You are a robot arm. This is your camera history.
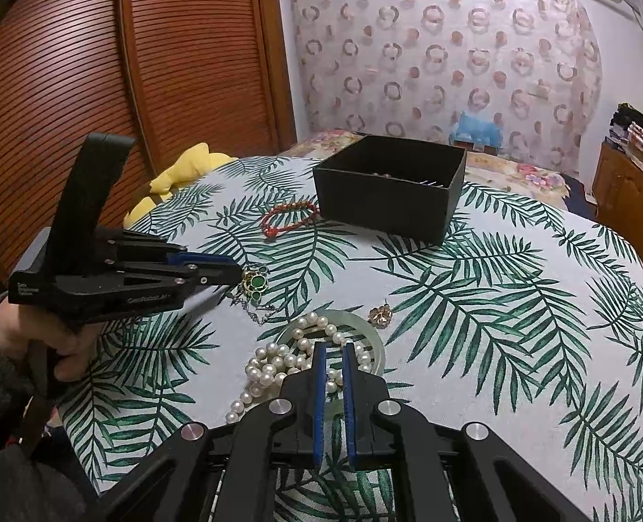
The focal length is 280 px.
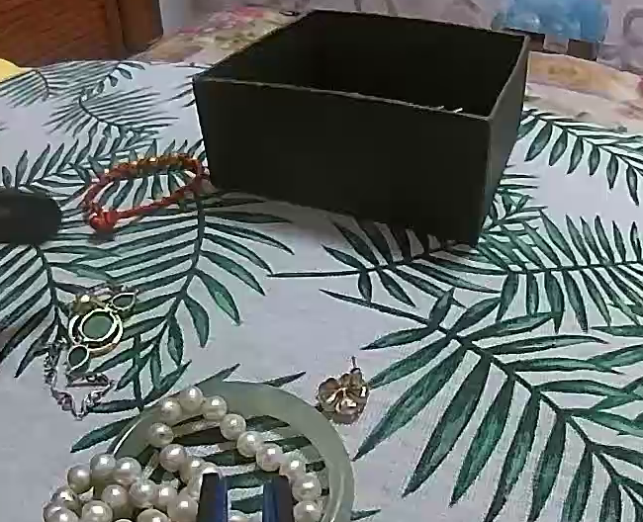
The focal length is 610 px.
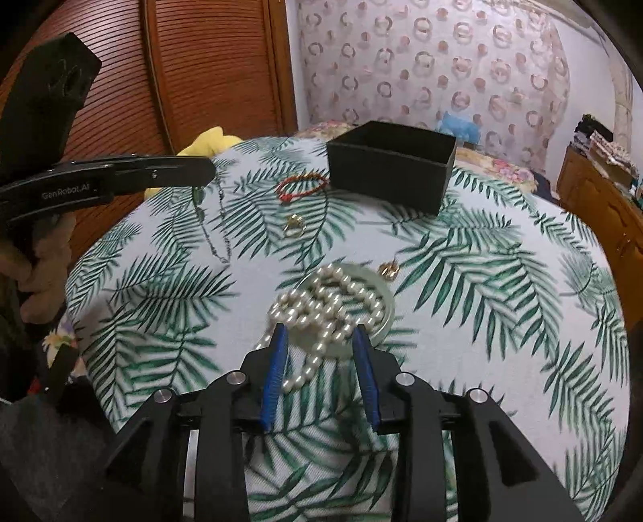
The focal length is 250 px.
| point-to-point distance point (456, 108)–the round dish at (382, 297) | 209.1 cm |
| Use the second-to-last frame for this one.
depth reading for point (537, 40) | 175.6 cm |
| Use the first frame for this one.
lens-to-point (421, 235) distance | 23.8 cm |
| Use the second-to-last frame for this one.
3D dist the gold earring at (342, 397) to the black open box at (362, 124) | 10.7 cm |
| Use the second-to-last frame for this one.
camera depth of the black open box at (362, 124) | 23.3 cm |
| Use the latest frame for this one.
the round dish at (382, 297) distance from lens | 16.1 cm |
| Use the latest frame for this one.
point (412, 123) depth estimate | 170.5 cm |
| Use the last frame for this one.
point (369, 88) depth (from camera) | 164.6 cm |
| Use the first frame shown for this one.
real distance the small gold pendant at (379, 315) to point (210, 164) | 71.6 cm |
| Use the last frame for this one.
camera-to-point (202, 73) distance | 71.8 cm |
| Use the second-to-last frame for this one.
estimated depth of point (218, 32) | 140.1 cm |
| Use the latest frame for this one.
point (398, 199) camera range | 23.9 cm |
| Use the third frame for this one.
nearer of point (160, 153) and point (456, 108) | Point (160, 153) |
